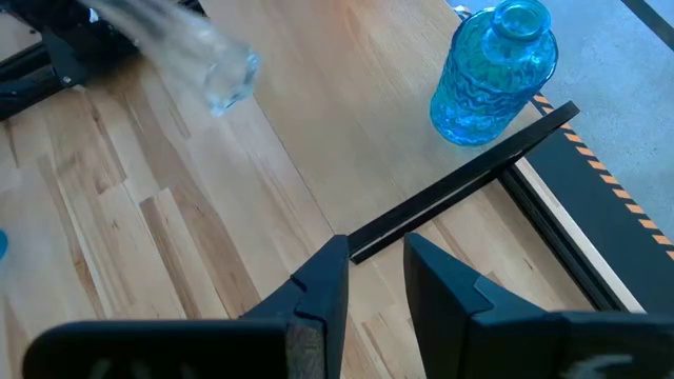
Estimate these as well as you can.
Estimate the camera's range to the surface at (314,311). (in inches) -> 2.4 inches
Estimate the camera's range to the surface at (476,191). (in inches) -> 16.5 inches
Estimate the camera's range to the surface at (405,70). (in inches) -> 11.9 inches
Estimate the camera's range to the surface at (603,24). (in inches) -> 54.0 inches
